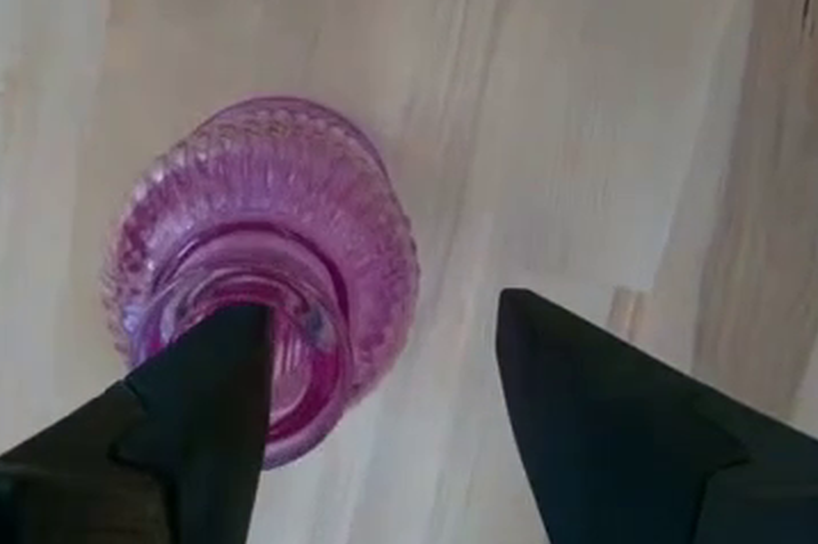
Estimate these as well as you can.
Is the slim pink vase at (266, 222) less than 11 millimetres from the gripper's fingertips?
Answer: No
